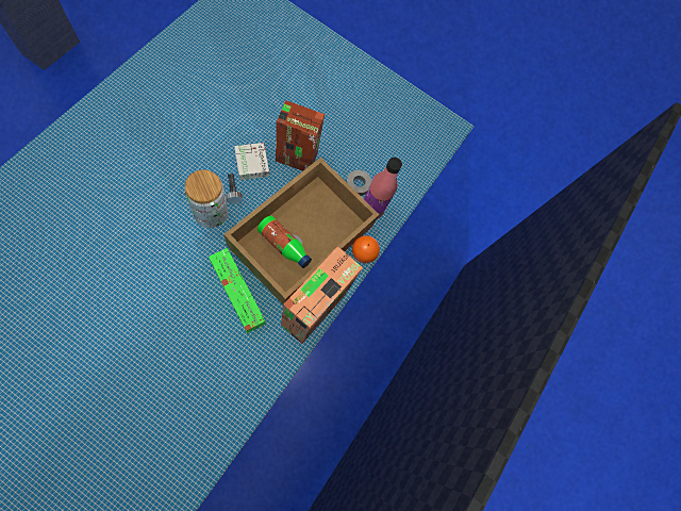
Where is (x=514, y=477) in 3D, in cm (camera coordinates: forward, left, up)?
(176.2, -64.9, -82.7)

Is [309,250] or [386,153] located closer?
[309,250]

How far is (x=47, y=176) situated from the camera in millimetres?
1108

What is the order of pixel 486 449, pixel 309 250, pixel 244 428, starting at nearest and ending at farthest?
1. pixel 486 449
2. pixel 244 428
3. pixel 309 250

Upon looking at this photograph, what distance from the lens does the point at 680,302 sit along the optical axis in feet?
6.90

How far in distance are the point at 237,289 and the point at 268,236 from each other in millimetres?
136

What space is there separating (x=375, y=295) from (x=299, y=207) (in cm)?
82.7

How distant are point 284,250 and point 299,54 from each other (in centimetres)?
60.9

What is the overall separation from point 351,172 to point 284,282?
33.2 cm

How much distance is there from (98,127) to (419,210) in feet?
4.29

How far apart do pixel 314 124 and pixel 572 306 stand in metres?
0.64

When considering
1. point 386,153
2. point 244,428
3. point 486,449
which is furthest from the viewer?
point 386,153

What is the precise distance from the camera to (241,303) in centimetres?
103.9

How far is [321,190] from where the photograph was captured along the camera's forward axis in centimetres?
119.5

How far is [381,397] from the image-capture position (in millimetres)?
1763

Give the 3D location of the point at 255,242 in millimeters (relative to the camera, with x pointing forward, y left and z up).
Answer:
(1126, 202, 32)

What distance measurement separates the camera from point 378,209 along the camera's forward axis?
113.0 cm

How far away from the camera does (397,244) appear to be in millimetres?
1997

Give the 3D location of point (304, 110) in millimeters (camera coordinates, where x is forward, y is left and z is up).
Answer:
(1061, 80, 326)

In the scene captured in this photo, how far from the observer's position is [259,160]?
117.0 centimetres

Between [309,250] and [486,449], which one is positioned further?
[309,250]

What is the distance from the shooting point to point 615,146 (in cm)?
233.3

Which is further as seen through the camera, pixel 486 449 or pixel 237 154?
pixel 237 154
